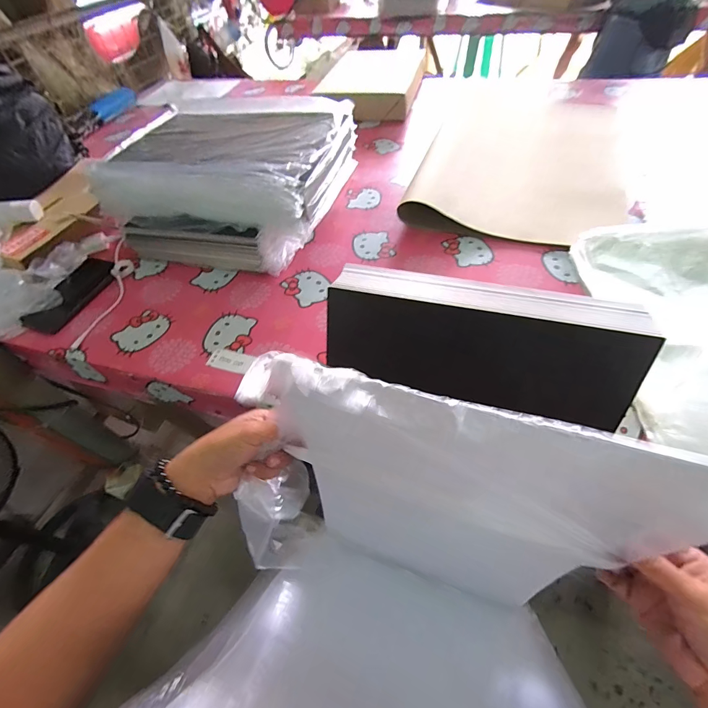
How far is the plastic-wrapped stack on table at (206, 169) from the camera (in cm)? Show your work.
Edge pixels: (87, 173), (352, 173)
Actual size ≈ 50.0 cm
Size in the image = 352 - 87 = 265 px
Focal length ≈ 360 px
Depth = focal length × actual size / size in the image = 360 × 50.0 / 265 = 67.9 cm
